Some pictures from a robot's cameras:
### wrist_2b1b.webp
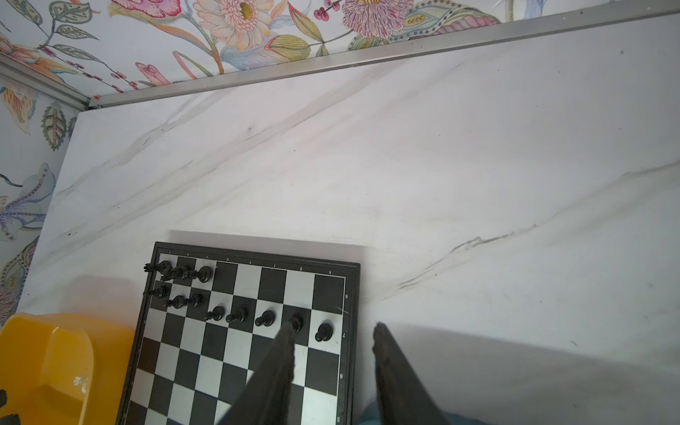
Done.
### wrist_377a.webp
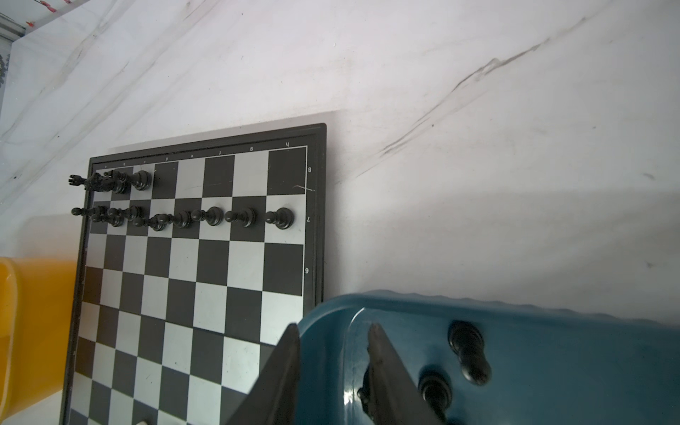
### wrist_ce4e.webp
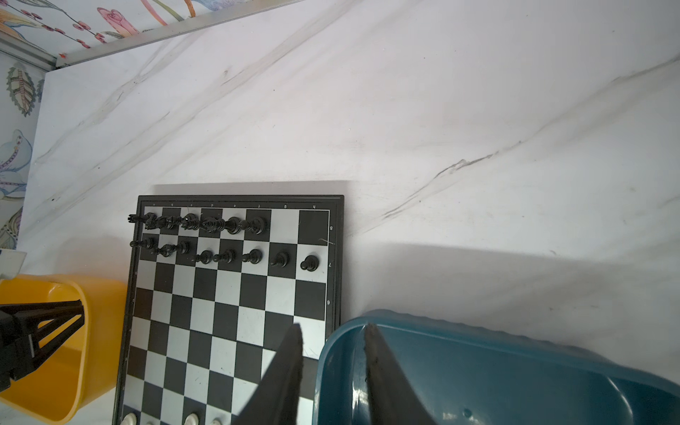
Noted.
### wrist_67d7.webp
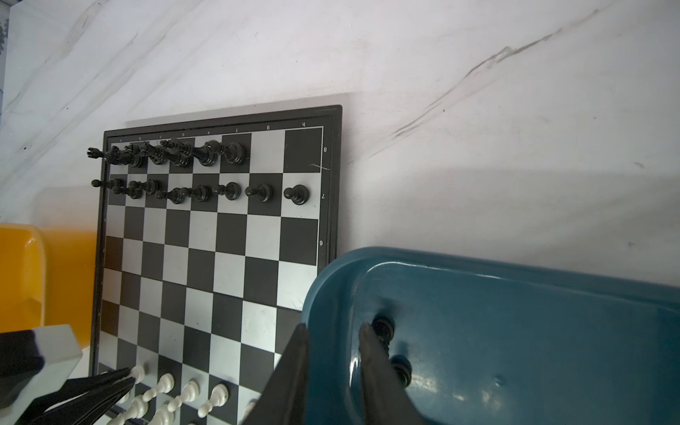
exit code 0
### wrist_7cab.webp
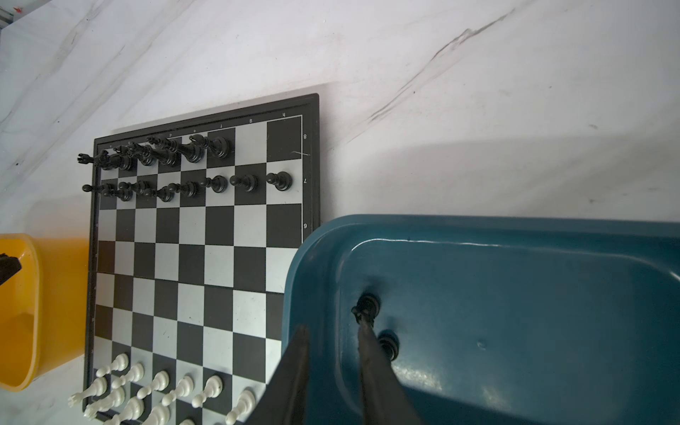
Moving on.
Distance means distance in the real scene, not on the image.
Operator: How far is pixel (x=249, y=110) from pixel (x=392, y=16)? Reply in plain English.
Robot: They're about 148 mm apart.
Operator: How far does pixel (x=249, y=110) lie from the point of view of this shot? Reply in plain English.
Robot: It's 223 mm away.
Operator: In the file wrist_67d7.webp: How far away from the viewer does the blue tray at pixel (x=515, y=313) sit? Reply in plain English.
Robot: It's roughly 158 mm from the lens.
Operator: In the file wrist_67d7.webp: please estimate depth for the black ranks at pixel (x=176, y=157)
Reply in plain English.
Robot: 243 mm.
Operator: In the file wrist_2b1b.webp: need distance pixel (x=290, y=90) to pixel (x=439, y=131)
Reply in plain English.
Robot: That's roughly 223 mm.
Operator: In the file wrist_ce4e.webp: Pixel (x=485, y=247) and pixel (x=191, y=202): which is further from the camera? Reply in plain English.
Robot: Pixel (x=191, y=202) is the farther one.
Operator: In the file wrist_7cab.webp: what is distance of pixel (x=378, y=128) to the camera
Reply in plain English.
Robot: The depth is 202 mm.
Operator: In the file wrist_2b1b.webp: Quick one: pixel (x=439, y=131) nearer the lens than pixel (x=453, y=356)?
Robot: no
